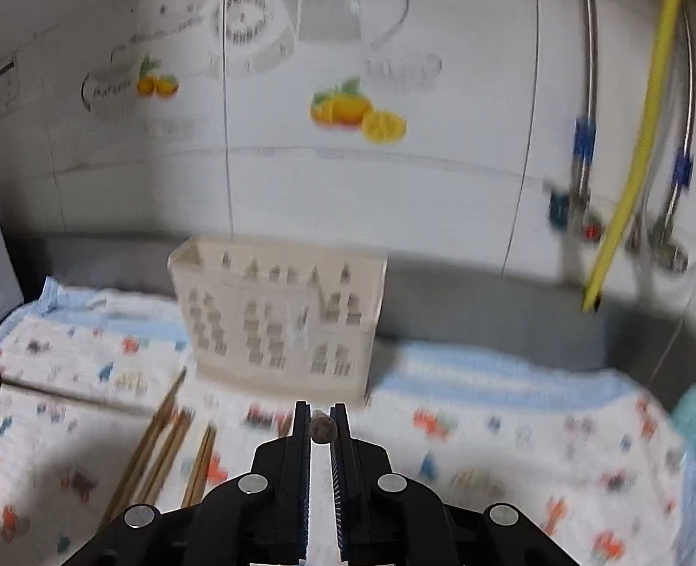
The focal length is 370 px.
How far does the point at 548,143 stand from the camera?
33.1 centimetres

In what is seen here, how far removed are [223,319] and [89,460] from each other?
202mm

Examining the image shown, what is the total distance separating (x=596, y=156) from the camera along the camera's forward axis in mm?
319

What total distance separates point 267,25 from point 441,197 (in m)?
0.269

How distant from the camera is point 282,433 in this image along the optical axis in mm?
321

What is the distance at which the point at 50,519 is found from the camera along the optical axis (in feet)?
0.621

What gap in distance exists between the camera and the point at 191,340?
0.354 m

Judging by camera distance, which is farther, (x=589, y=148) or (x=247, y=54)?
(x=247, y=54)

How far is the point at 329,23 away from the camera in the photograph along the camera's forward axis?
31.0 centimetres

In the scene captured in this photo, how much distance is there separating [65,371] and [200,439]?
0.763ft

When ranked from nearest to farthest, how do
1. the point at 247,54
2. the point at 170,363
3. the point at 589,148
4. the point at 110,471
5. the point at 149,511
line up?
the point at 149,511 < the point at 110,471 < the point at 589,148 < the point at 247,54 < the point at 170,363

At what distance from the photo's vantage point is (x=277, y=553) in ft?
0.187

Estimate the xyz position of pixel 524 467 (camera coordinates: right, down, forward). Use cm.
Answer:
(17.8, 17.3, 29.3)

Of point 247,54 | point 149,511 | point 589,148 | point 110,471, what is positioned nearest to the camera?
point 149,511

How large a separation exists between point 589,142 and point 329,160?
280 mm

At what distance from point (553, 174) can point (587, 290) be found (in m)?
0.148

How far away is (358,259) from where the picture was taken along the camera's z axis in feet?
1.110

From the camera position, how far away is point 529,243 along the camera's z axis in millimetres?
388

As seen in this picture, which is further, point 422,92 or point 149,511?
point 422,92

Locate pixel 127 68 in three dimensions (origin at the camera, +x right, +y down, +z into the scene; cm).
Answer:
(-27.1, -28.8, 34.6)

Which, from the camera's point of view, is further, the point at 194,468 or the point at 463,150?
the point at 463,150

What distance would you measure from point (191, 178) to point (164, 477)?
34.5 centimetres

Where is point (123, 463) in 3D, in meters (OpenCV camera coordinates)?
(-0.209, 0.166, 0.263)
